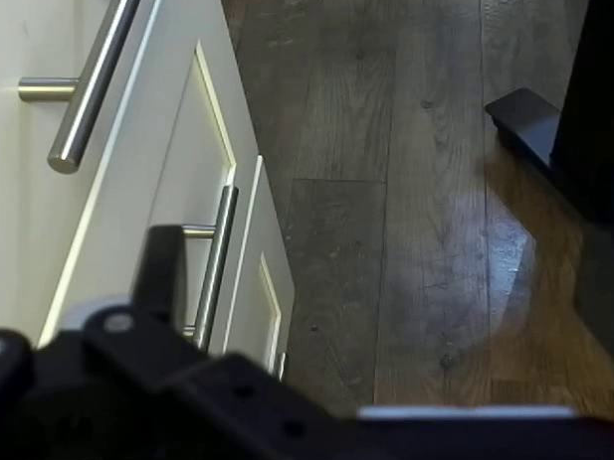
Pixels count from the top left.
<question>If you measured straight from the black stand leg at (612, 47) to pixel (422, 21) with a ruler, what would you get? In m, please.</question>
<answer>I'd say 0.595 m.</answer>
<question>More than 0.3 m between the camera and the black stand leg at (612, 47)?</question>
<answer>Yes</answer>
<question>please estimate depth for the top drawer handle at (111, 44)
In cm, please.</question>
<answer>About 29.1 cm from the camera.</answer>
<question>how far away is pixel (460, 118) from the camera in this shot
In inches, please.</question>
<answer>Depth: 49.2 in.</answer>
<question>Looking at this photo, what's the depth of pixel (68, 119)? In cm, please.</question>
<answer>I'd estimate 26.7 cm.</answer>
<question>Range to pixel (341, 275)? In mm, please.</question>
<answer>Close to 1112 mm.</answer>
